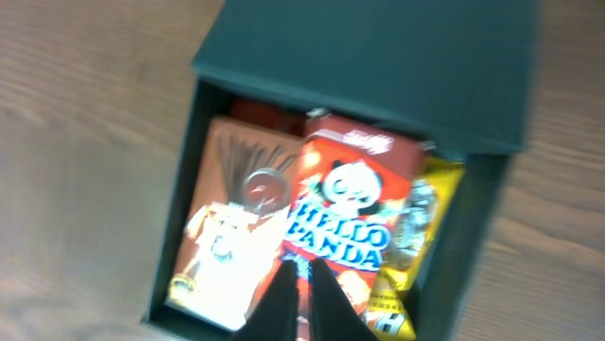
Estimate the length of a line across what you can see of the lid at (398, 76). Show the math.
Actual size ~ 20.0 cm
Edges: (200, 76), (528, 76)
Size in the image = 528 - 200 = 328 px
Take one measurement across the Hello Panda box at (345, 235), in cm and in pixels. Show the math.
Actual size ~ 6.0 cm
Edges: (287, 218), (386, 247)
Size in the image = sqrt((386 - 287)**2 + (247 - 218)**2) = 103 px
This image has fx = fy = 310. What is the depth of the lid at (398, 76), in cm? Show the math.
Distance = focal length * actual size / size in the image = 310 * 20.0 / 328 = 18.9 cm
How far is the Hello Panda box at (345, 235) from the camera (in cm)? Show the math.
Distance = focal length * actual size / size in the image = 310 * 6.0 / 103 = 18.1 cm
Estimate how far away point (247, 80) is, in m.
0.187
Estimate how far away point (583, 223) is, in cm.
23.2
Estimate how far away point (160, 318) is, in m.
0.219
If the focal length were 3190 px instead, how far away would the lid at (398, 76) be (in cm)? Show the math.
Distance = focal length * actual size / size in the image = 3190 * 20.0 / 328 = 194.5 cm
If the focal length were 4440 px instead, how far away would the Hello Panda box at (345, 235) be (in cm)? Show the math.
Distance = focal length * actual size / size in the image = 4440 * 6.0 / 103 = 258.6 cm
